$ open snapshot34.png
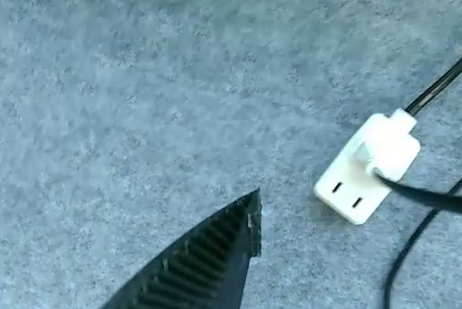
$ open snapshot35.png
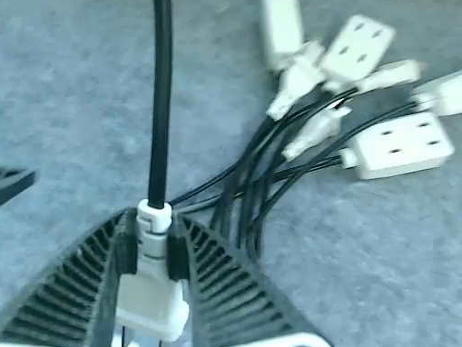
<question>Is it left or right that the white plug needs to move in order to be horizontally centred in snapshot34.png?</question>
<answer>left</answer>
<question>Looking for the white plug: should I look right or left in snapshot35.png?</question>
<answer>right</answer>
